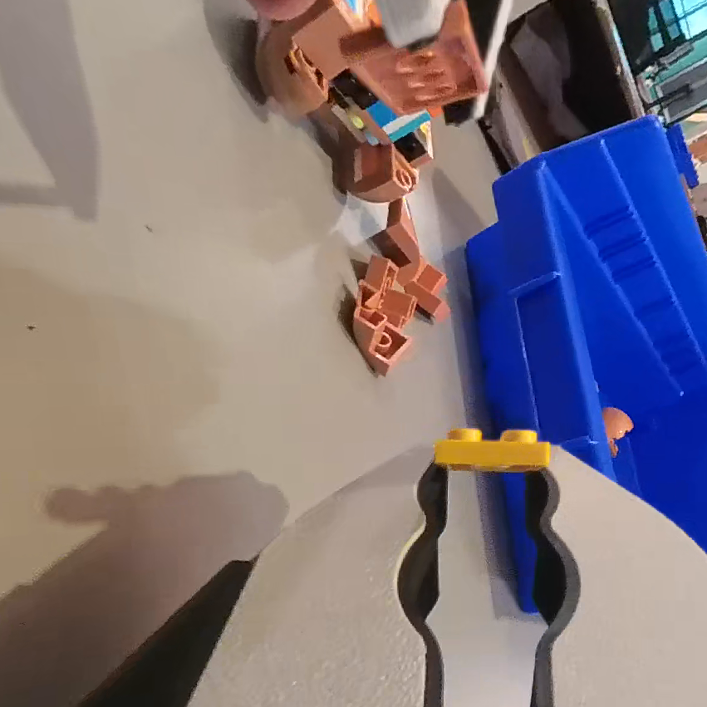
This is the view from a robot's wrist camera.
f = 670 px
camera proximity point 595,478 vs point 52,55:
point 595,478
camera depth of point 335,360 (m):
0.21
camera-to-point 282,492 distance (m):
0.17
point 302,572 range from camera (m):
0.09
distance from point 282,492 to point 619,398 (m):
0.39
